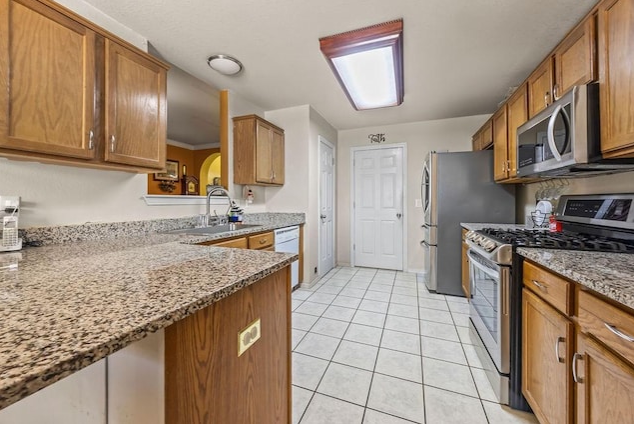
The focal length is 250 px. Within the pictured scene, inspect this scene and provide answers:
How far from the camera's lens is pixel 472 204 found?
9.41ft

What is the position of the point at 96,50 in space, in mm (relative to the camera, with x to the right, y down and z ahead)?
(-1259, -921, 1444)

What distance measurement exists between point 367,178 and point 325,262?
155cm

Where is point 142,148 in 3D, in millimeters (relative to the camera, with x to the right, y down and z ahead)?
(-1154, -420, 1672)

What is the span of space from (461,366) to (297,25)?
2.62 m

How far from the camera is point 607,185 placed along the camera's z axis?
169 cm

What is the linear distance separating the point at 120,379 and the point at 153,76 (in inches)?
74.6

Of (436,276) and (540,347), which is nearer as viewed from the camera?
(540,347)

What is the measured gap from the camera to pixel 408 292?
10.1ft

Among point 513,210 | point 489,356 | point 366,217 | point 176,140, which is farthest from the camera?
point 176,140

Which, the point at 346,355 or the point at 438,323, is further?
the point at 438,323

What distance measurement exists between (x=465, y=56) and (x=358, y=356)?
2598 mm

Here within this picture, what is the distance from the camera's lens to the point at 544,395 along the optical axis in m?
1.13

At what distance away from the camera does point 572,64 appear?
1.53m

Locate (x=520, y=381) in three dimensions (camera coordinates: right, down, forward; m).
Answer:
(1.09, 0.90, 1.35)

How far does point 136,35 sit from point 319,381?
277 centimetres

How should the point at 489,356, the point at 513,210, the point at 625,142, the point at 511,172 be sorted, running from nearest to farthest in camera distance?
the point at 625,142 → the point at 489,356 → the point at 511,172 → the point at 513,210

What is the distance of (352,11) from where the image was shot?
167cm

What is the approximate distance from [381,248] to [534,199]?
209 cm

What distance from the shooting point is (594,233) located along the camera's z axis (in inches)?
62.8

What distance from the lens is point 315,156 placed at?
3.49 metres

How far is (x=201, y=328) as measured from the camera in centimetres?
61

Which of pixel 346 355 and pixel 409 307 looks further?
pixel 409 307
